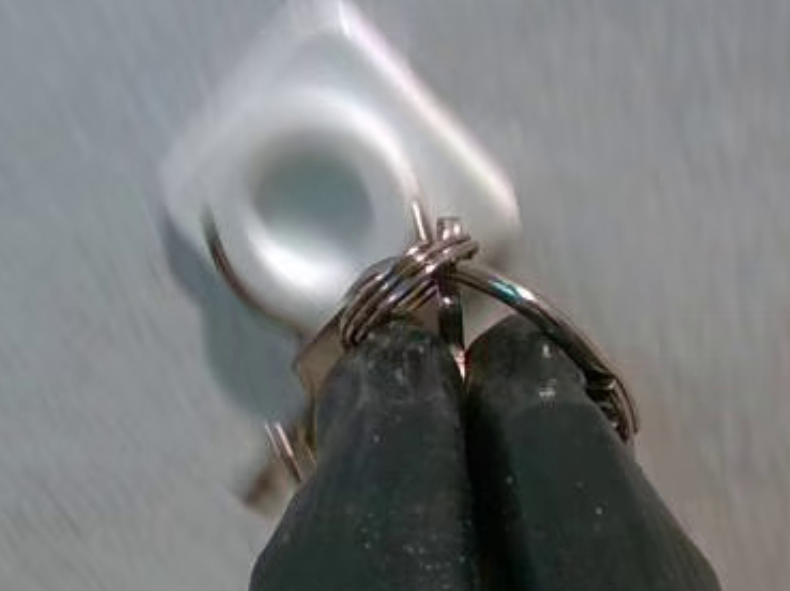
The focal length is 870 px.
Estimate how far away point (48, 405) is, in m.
0.156
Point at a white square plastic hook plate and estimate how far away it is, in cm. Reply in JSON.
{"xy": [307, 159], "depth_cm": 11.2}
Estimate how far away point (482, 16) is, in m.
0.104
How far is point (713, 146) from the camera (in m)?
0.100
